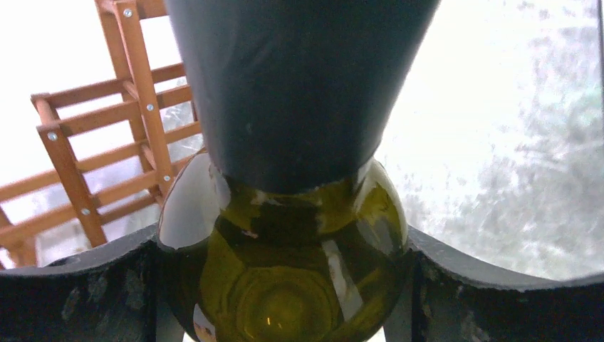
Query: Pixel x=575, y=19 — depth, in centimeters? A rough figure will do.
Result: Depth: 28 cm.
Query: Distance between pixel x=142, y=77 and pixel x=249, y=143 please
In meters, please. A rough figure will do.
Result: It's about 0.35 m.
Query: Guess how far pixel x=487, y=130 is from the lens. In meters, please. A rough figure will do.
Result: Around 0.29 m.
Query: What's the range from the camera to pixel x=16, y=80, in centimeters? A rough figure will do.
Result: 49 cm, roughly.
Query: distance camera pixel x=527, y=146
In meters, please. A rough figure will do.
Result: It's roughly 0.27 m from the lens.
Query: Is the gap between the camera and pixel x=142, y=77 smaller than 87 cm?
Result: Yes.
